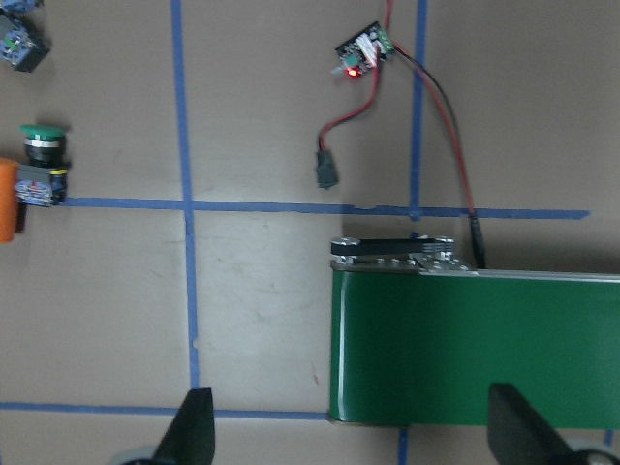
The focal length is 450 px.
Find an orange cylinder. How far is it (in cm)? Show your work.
Position in the image: (7, 165)
Edges: (9, 159), (9, 241)
Span in the image = 241 − 159 = 82 px
Real span ≈ 8.5 cm
Depth = focal length × real span ÷ span in the image = 450 × 8.5 ÷ 82 = 46.6 cm
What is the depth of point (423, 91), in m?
0.453
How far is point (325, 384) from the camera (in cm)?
51.3
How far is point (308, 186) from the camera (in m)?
0.472
